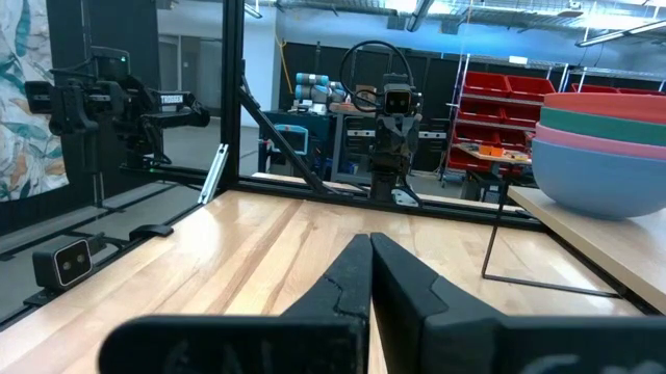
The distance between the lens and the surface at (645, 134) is 29.3 centimetres.
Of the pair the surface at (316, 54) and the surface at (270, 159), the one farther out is the surface at (316, 54).
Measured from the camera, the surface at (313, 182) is 74.5 centimetres away.
